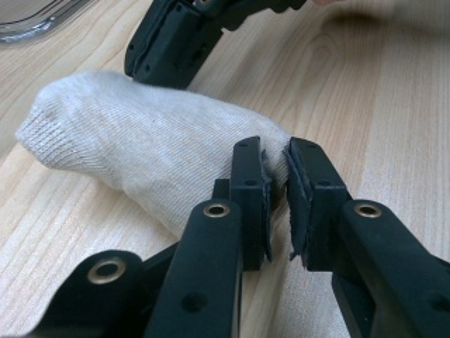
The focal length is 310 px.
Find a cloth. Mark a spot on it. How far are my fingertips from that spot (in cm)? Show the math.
Where the fingertips would meet: pixel (279, 189), depth ≈ 11.4 cm
Cloth: pixel (148, 137), depth ≈ 10.1 cm
Ahead = object depth - fingertip depth = 10.1 - 11.4 = -1.3 cm
Right of the fingertips ≈ -4.4 cm
Down from the fingertips ≈ -1.8 cm
Total distance = √(ahead² + right² + down²) = √((-1.3)² + (-4.4)² + (-1.8)²) = 4.9 cm
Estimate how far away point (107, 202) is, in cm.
12.3
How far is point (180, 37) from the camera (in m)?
0.121
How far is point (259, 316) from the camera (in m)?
0.101
